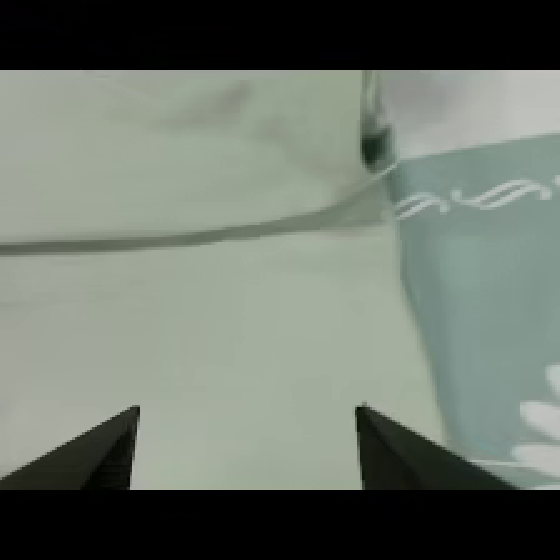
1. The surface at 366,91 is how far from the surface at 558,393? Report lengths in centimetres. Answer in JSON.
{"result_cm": 14.4}
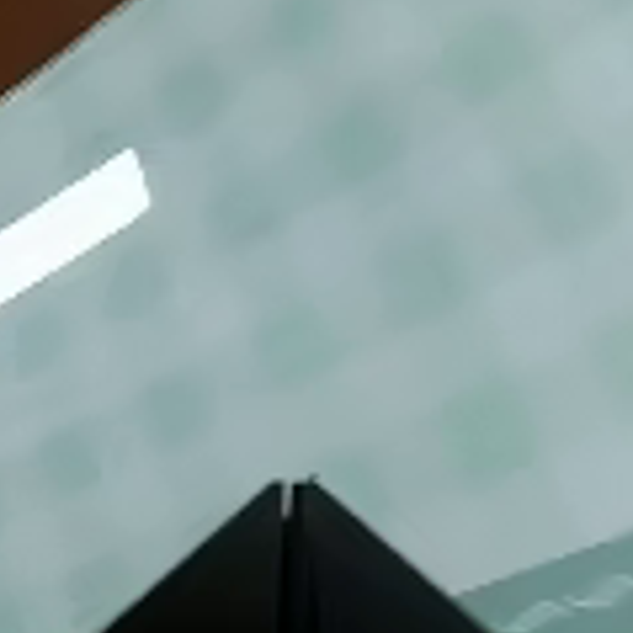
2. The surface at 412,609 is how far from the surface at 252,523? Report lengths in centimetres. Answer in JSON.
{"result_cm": 3.8}
